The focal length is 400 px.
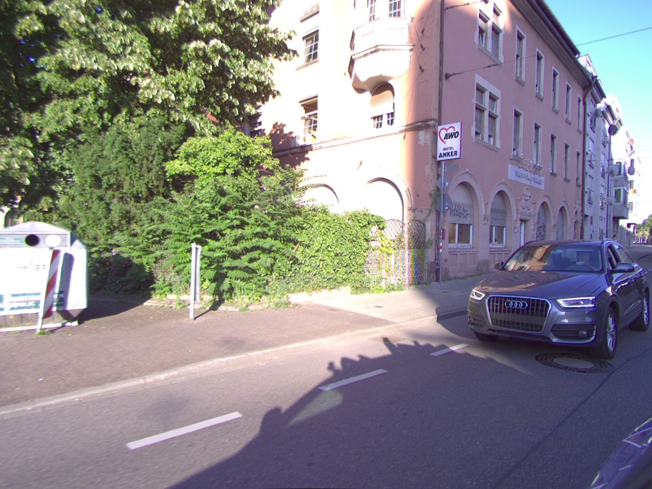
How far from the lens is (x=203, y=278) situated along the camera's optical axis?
8685 mm

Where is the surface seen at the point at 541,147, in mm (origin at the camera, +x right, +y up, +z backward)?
(11410, 4964, -21820)

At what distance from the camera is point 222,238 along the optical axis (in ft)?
28.3

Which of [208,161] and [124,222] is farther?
[124,222]

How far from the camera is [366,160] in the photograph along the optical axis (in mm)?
15379

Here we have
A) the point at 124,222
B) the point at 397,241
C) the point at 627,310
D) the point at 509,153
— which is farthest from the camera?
the point at 509,153

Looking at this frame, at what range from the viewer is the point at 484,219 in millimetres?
16612

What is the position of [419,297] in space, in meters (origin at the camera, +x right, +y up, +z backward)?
(2.33, -1.28, -10.22)

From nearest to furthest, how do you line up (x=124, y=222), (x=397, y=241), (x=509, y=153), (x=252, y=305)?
(x=252, y=305)
(x=124, y=222)
(x=397, y=241)
(x=509, y=153)

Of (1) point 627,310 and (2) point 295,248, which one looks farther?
(2) point 295,248

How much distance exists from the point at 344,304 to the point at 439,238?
20.0 feet

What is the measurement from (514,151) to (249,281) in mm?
15664

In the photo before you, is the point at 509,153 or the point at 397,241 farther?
the point at 509,153

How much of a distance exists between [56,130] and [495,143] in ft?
51.1

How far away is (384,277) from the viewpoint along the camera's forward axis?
11808 millimetres

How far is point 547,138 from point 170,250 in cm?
2118

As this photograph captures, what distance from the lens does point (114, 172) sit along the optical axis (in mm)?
9729

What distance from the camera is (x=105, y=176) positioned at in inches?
356

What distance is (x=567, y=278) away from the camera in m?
5.56

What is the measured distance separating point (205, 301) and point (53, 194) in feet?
18.0

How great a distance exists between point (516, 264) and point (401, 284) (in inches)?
198

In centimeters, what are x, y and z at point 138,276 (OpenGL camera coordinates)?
(-414, -68, -877)

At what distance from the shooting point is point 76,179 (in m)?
9.34
